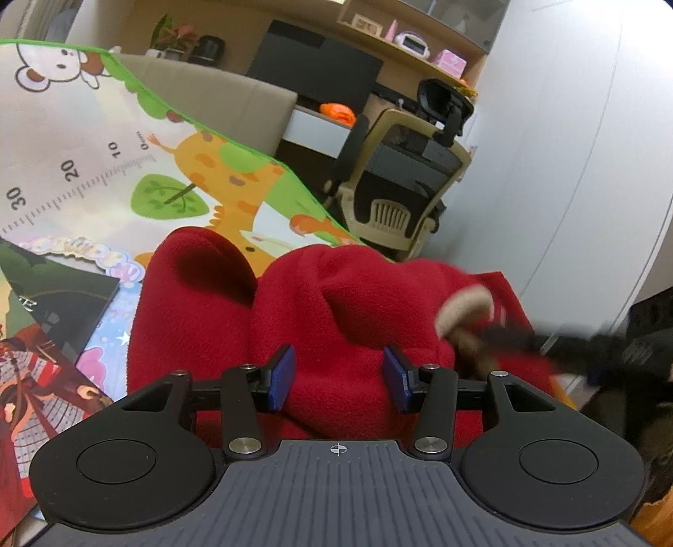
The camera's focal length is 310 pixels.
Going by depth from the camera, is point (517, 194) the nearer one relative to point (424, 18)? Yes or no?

yes

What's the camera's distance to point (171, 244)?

0.16 meters

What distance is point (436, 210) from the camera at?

1.35 meters

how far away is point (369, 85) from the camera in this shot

1.56 meters

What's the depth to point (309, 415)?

0.12 meters

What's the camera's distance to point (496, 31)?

1.38 meters

